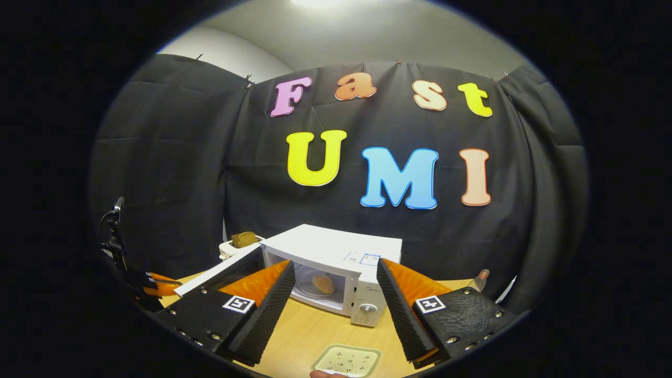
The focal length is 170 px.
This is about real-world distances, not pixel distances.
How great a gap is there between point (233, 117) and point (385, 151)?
102.8cm

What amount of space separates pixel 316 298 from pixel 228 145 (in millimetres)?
1090

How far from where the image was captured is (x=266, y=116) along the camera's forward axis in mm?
880

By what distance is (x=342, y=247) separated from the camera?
460 millimetres

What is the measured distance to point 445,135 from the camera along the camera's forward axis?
0.583 metres

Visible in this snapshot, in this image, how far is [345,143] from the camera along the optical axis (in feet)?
2.445

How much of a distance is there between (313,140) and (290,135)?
0.448 feet

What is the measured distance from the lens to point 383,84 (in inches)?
26.28

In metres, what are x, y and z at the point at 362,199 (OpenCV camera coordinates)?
(0.112, 0.032, 0.722)

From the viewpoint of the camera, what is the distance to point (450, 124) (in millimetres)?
568

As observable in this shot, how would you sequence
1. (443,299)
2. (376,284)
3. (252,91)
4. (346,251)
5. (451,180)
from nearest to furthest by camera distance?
(443,299) → (376,284) → (346,251) → (451,180) → (252,91)

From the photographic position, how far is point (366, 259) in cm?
38.7

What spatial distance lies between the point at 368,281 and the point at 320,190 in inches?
21.70

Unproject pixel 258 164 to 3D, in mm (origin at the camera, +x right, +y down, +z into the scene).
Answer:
(-456, -191, 893)

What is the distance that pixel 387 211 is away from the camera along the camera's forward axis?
685 millimetres

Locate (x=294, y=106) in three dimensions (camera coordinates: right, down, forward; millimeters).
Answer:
(-240, -559, 824)

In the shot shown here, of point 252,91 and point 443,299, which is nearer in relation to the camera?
point 443,299

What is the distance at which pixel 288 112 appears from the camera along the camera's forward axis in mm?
824

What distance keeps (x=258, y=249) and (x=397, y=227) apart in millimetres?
545

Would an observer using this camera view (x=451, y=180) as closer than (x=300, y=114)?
Yes

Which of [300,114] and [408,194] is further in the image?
[300,114]

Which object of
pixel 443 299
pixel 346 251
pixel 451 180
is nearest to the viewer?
pixel 443 299

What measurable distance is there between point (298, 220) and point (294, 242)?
351 mm
